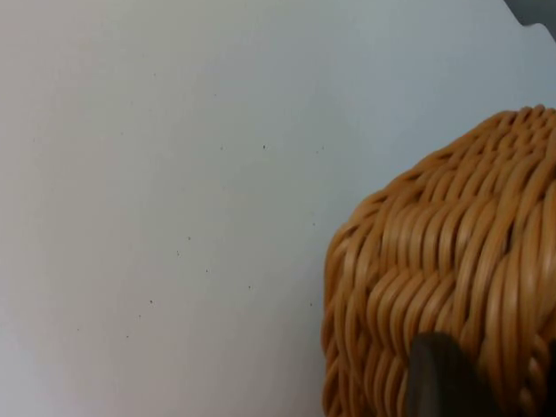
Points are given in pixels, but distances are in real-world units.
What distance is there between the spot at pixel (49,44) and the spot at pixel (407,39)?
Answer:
273mm.
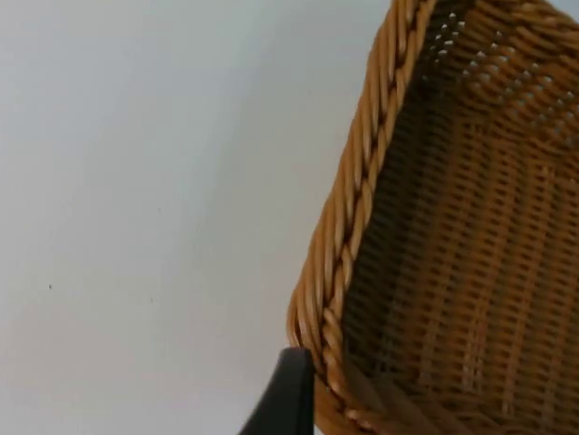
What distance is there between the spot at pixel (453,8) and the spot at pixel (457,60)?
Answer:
28mm.
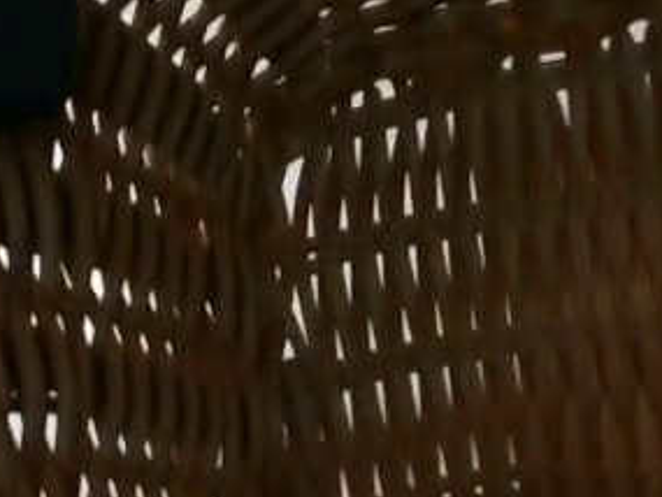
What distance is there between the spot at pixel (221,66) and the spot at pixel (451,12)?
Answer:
40mm.
